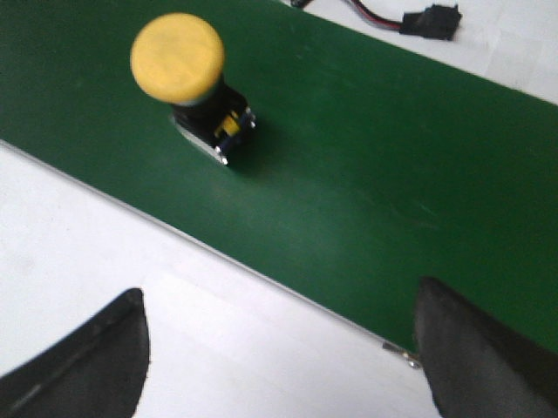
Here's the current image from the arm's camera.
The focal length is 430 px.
Input: The gripper should point straight at the green conveyor belt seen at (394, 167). How far must it move in each in-plane direction? Reply in plain English.
Output: 5.9 cm to the right and 0.6 cm up, roughly.
Input: Depth to the green conveyor belt, please. Reply in plain English.
Output: 23.0 cm, roughly.
